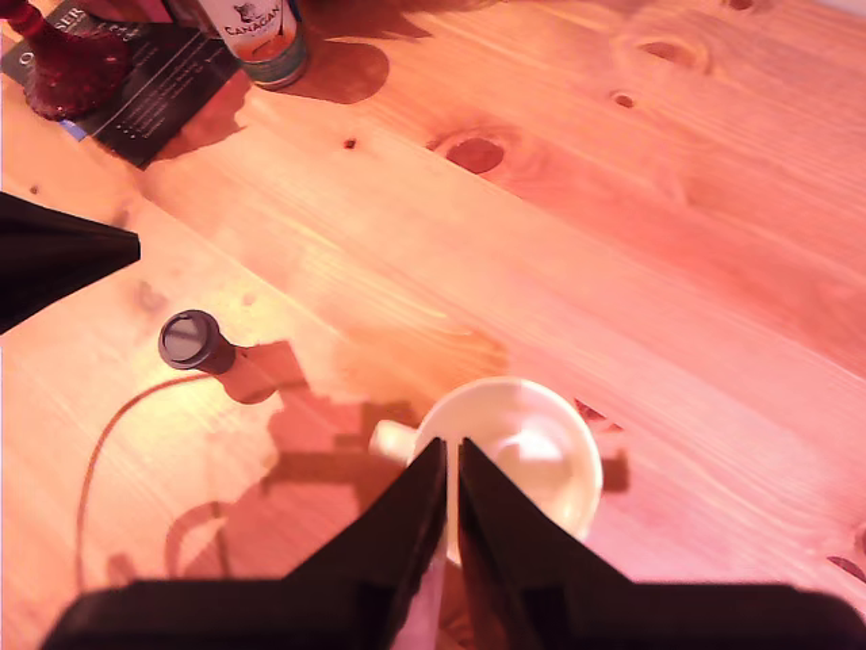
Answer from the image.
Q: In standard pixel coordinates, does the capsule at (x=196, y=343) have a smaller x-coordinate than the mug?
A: yes
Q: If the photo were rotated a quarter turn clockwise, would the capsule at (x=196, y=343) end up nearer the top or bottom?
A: top
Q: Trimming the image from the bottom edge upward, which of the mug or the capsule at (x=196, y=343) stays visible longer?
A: the capsule
